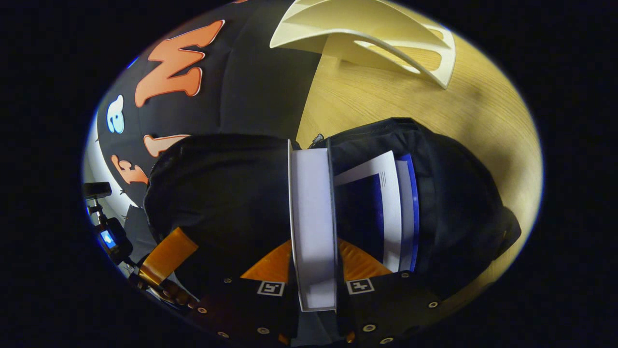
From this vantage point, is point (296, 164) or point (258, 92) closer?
point (296, 164)

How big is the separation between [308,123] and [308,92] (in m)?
0.143

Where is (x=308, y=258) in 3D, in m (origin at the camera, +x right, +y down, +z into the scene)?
(-0.001, 0.070, 0.105)

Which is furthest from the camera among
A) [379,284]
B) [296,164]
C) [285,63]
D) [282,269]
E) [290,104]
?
[290,104]

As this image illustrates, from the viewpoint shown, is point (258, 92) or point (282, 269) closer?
point (282, 269)

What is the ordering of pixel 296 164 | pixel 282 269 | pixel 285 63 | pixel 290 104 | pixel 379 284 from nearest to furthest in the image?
1. pixel 379 284
2. pixel 282 269
3. pixel 296 164
4. pixel 285 63
5. pixel 290 104

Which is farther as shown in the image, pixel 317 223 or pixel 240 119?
pixel 240 119

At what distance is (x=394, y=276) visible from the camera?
2.38 inches

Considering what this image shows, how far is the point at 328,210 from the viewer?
116 millimetres

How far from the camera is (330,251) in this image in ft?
0.350

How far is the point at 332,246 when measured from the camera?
10.8 centimetres

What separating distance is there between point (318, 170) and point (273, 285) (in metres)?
0.098

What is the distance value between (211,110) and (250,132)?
0.609 ft

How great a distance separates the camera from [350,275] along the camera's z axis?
7.6 cm

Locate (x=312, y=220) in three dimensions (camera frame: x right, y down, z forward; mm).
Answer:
(2, 36, 114)

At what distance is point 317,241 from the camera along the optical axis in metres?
0.108

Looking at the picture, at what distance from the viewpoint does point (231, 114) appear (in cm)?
45.3

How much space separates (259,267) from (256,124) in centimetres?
55.6

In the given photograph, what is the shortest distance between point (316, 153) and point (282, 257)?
10.0cm

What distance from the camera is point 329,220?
0.114 metres

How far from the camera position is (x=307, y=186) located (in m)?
0.121

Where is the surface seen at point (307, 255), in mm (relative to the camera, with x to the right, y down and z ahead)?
(-2, 67, 105)

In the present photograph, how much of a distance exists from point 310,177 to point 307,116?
1.537 feet
